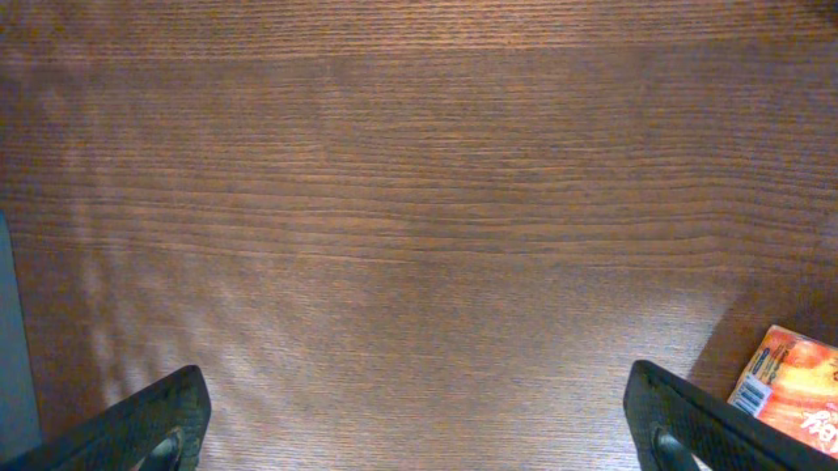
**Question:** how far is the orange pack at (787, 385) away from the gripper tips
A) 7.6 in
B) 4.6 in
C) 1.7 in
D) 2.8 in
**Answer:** A

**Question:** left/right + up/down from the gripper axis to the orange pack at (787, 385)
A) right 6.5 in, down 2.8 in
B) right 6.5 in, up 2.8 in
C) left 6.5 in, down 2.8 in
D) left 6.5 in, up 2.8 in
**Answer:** A

